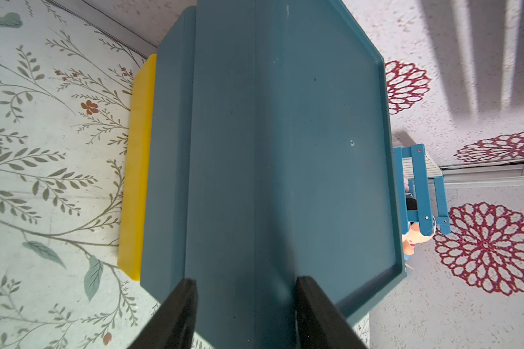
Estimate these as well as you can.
[request] Looking at the image, is the yellow block situated on the gripper's left or right?
[reply] Left.
[request] Along the tool's pointing axis, how far past the tip is the yellow block (cm)?
[reply] 10.2 cm.
